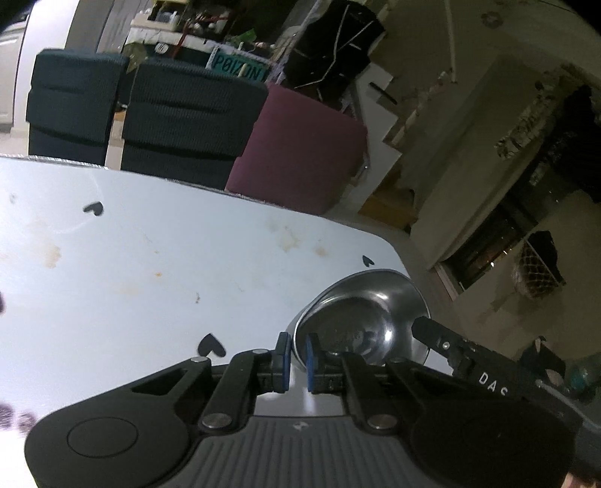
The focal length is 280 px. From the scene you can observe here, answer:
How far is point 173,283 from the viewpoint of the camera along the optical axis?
265mm

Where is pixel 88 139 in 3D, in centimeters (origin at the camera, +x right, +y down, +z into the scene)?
(-57.4, -36.9, 53.1)

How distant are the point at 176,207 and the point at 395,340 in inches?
11.93

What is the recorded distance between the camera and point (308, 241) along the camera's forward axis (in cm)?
42.1

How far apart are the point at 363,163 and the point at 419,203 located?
964mm

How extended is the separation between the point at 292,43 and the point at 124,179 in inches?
60.99

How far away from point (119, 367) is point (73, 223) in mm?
181

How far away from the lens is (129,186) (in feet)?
1.031

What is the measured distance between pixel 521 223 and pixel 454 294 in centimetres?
90.5

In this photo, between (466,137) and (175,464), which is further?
(466,137)

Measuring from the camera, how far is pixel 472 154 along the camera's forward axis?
2053mm

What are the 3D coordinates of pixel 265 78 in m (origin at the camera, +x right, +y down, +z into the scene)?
(-0.219, -1.230, 1.427)

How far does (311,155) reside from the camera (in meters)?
1.662

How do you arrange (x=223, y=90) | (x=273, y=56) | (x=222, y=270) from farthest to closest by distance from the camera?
(x=273, y=56) → (x=223, y=90) → (x=222, y=270)

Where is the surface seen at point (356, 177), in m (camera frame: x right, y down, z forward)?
(0.455, -0.801, 2.167)

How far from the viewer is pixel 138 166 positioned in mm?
691

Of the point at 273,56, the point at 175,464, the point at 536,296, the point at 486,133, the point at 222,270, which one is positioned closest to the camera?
the point at 175,464

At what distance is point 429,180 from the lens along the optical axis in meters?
2.525

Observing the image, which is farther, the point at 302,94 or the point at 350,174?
the point at 350,174

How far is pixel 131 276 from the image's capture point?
244mm

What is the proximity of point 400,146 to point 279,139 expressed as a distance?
1121 millimetres

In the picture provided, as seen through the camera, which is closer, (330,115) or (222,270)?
(222,270)

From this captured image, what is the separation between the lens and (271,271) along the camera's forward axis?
34.4cm
